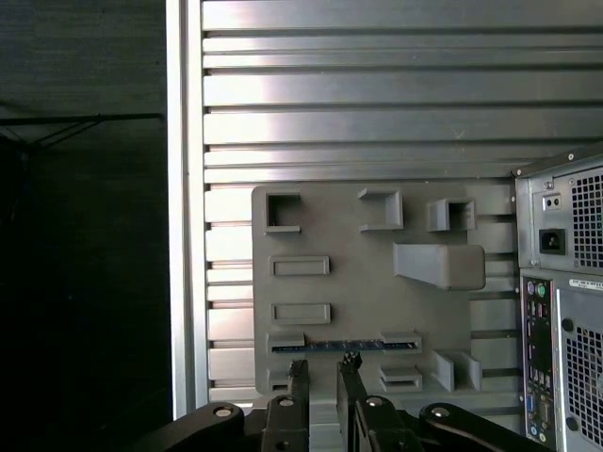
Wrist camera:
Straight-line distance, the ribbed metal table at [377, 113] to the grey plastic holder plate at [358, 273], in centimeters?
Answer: I'd say 16.6 cm.
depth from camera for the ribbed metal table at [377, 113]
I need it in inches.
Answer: Estimated at 15.2 in.
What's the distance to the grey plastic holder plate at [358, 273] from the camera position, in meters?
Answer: The depth is 0.374 m.
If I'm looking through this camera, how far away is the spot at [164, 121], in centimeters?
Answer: Looks like 121.7 cm.
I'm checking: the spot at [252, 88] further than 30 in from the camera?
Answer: no
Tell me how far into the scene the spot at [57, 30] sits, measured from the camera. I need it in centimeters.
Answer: Maybe 124.0 cm.
